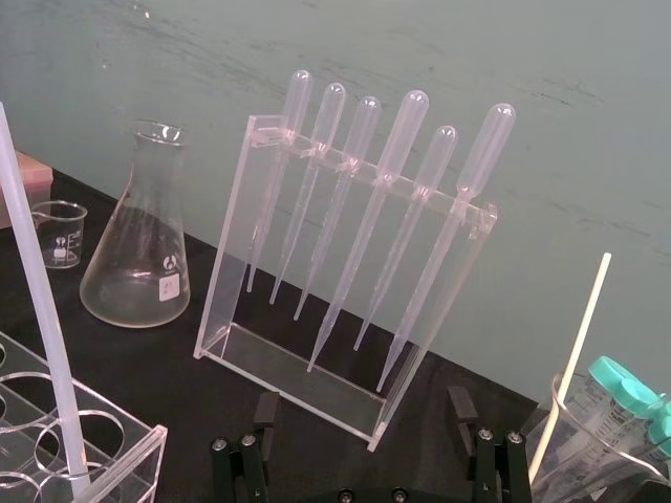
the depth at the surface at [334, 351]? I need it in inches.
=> Roughly 14.8 in from the viewpoint.
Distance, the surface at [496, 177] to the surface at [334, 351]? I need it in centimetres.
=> I'd say 38.6 cm.
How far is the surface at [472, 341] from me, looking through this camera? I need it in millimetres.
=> Estimated at 700 mm.
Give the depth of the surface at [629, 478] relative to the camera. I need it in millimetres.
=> Estimated at 252 mm.
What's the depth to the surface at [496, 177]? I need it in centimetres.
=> Maybe 60.6 cm.
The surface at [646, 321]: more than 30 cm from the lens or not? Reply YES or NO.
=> YES
